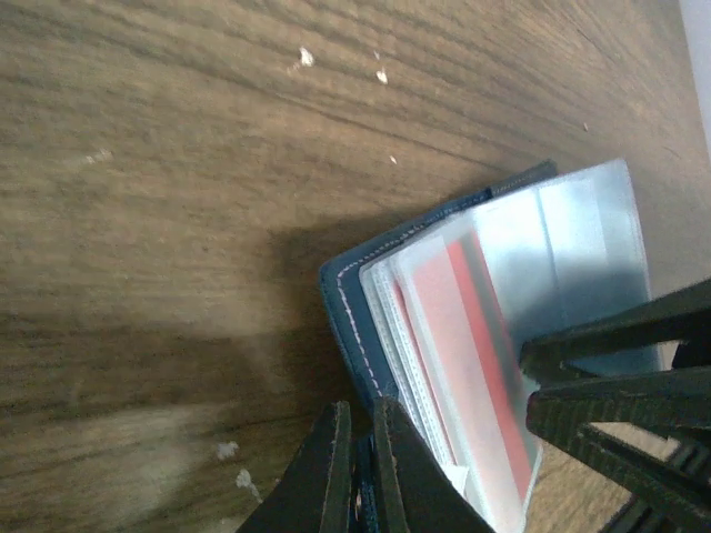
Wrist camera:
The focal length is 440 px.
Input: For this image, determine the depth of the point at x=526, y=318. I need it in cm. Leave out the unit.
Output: 16.5
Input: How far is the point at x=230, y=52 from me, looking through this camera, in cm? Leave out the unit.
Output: 11.3
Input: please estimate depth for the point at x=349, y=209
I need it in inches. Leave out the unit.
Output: 5.2
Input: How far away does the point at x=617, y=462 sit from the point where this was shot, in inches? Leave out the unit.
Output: 5.2
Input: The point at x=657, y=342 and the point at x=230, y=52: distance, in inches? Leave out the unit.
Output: 6.4
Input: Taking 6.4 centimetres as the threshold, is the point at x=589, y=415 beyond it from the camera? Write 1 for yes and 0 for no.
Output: 1
